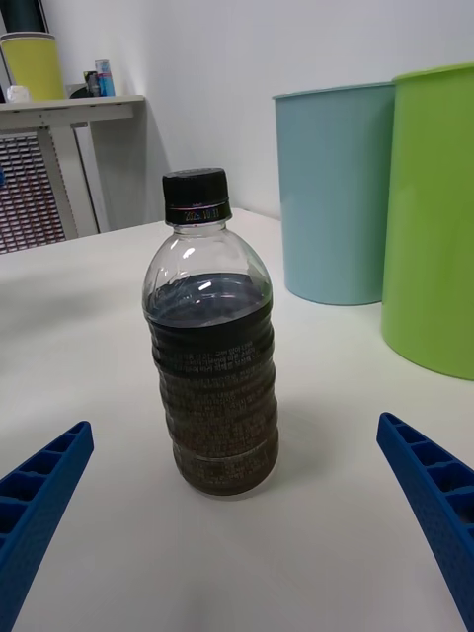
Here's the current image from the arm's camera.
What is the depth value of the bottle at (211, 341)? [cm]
18.2 cm

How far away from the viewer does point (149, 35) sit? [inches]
45.4 in

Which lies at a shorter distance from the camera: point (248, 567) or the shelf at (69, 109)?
point (248, 567)

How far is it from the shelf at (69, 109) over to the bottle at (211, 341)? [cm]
144.4 cm

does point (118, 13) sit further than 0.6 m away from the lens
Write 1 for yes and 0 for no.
1

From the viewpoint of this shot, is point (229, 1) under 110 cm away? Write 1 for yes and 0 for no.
1

